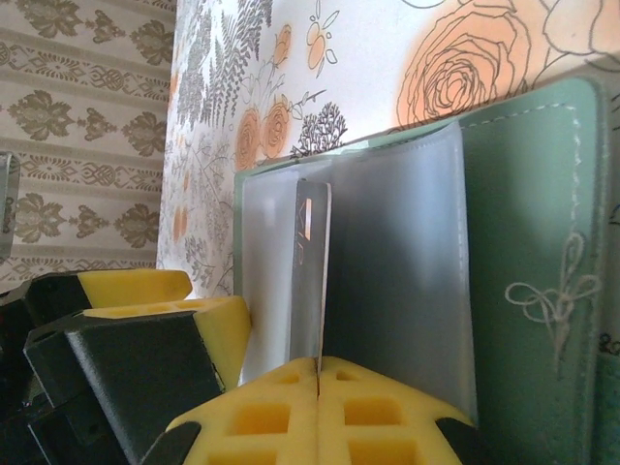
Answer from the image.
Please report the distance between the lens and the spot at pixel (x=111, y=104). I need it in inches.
The camera is 22 inches from the spot at pixel (x=111, y=104).
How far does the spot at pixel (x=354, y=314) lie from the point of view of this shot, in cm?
Its depth is about 11 centimeters.
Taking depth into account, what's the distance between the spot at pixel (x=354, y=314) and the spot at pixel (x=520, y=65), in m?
Close to 0.07 meters.
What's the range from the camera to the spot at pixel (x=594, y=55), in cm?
I'd estimate 6 centimeters.
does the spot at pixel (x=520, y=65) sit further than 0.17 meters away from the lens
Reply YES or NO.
NO
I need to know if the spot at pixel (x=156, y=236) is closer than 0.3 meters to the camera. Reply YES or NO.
NO
